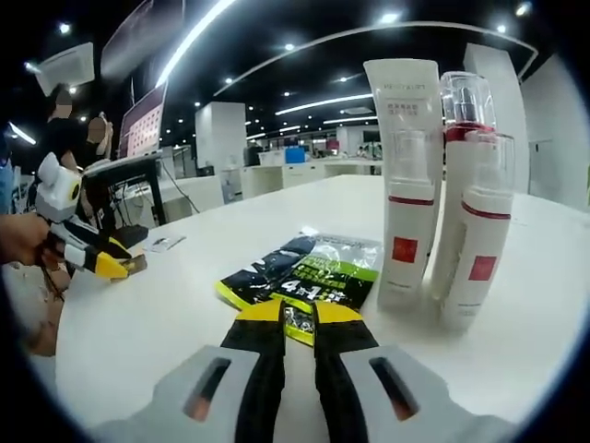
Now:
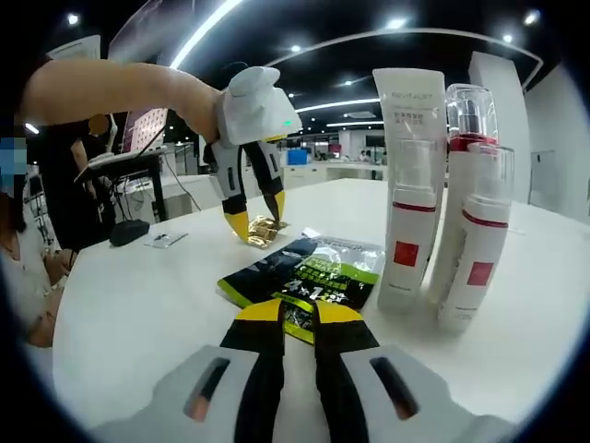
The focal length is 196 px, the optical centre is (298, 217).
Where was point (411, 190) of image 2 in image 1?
[408, 183]
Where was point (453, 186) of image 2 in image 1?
[451, 178]
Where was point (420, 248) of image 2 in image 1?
[419, 243]
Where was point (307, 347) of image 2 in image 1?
[306, 347]
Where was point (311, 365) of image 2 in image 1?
[310, 366]
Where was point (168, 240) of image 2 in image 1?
[167, 244]
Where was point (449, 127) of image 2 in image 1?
[445, 120]
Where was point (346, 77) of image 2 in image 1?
[340, 74]
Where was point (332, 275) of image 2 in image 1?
[330, 274]
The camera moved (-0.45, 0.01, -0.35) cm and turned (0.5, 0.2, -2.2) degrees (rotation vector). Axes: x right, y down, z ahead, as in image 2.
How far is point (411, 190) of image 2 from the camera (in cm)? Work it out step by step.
Match in image 1: (408, 183)
Lens distortion: too large to triangulate
Depth ~ 9.7 cm
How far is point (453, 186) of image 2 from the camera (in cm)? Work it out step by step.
Match in image 1: (451, 178)
Lens distortion: too large to triangulate
Depth ~ 9.8 cm
